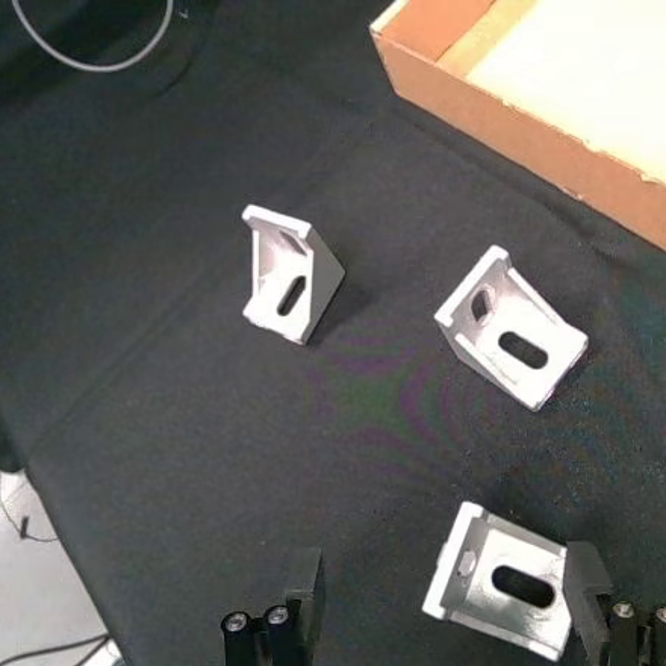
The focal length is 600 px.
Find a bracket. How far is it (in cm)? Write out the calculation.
Position in the image: (501, 329)
Edges: (478, 372), (539, 297)
Apparent size = √((539 - 478)² + (372 - 297)²) = 97 px
Real size ≈ 3.6 cm
Distance from the camera = focal length · real size / apparent size = 600 · 3.6 / 97 = 22.3 cm
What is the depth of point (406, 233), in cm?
27.6
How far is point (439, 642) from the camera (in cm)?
21.0
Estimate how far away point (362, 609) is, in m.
0.222
